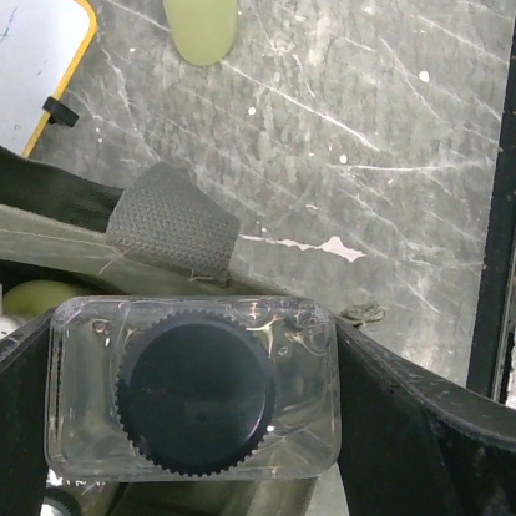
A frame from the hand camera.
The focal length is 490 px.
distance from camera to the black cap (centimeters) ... 10
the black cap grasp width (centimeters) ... 3
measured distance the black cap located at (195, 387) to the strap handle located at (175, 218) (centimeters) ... 7
